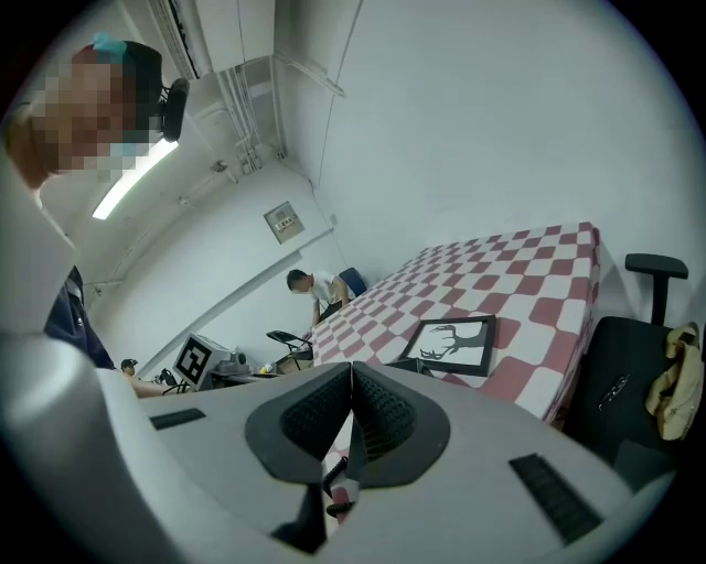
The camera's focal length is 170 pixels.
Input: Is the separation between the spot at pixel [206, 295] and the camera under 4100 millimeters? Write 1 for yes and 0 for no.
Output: 1
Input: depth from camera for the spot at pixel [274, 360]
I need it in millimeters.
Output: Looks like 2583 millimeters.
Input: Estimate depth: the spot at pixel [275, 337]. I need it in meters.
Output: Maybe 1.529 meters.
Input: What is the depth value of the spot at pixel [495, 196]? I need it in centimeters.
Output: I'd estimate 54.6 centimeters.
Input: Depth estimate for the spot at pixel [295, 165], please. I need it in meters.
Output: Close to 2.383 meters.
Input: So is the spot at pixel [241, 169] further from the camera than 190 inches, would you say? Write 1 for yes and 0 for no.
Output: 0
